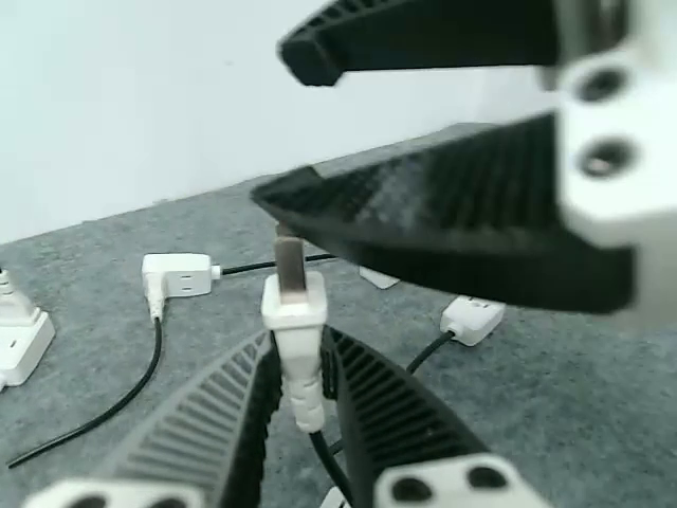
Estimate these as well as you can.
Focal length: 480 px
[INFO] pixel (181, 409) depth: 9.3 centimetres
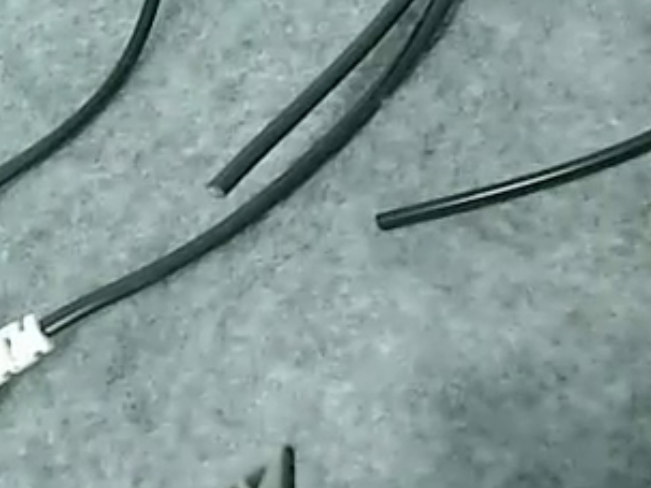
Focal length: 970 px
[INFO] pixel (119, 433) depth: 19.2 centimetres
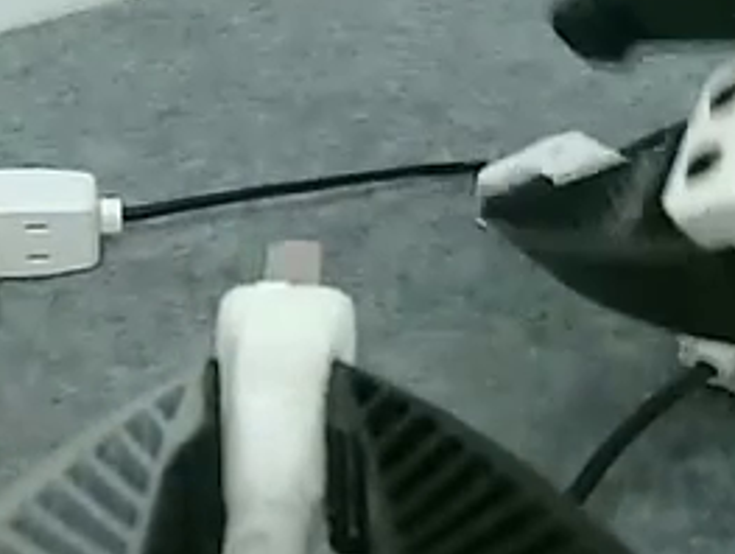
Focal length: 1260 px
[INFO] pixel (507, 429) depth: 34.7 centimetres
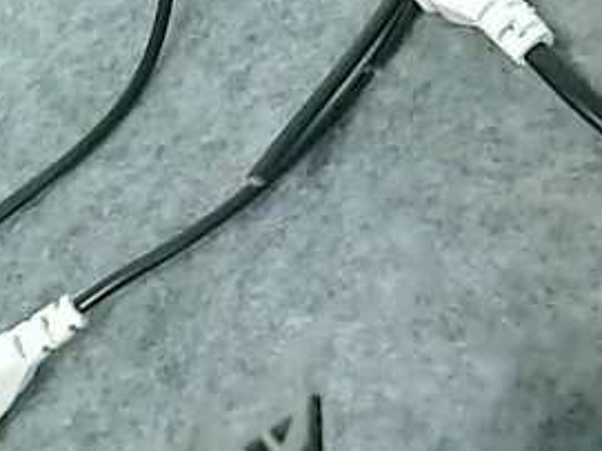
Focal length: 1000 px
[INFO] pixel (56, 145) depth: 26.9 centimetres
